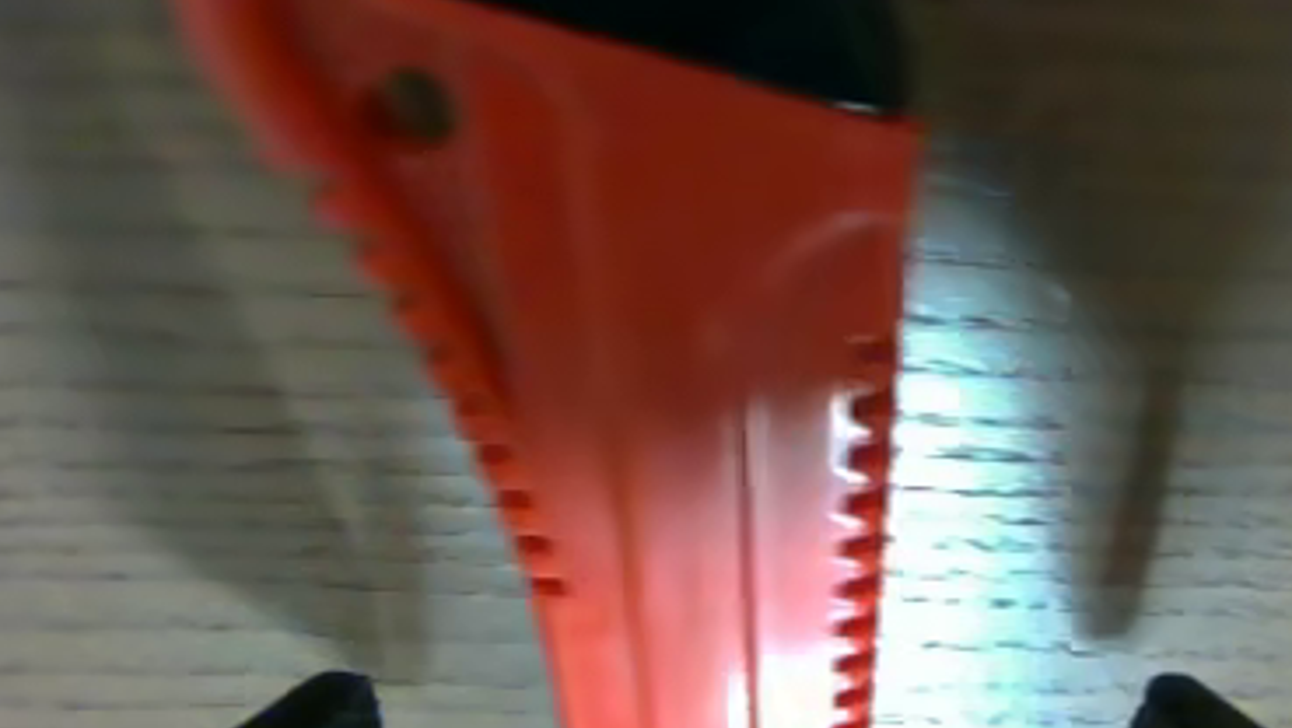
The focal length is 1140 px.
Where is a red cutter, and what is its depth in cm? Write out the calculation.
Pixel: (663, 435)
Opposite edges: (444, 390), (916, 175)
Size in the image = sqrt((916 - 444)^2 + (390 - 175)^2) = 519 px
Actual size: about 3.1 cm
Depth = focal length * actual size / size in the image = 1140 * 3.1 / 519 = 6.8 cm
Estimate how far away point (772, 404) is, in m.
0.07
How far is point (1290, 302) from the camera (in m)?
0.09
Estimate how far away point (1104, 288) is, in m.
0.08
